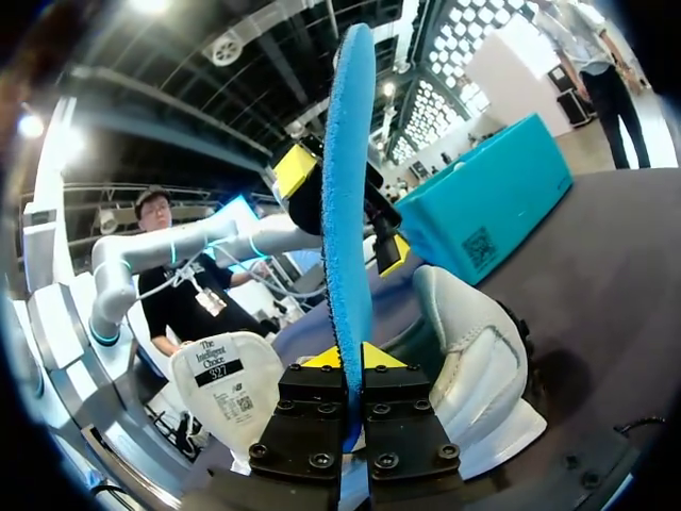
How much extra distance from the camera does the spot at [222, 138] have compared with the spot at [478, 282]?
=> 422.8 centimetres
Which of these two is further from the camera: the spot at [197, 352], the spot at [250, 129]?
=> the spot at [250, 129]
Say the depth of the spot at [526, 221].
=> 25.1 centimetres
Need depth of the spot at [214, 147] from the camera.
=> 448.0 centimetres
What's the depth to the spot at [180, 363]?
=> 9.2 centimetres
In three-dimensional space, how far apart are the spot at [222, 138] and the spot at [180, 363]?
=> 646.8 centimetres
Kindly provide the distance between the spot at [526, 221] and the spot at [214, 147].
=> 650.6 centimetres
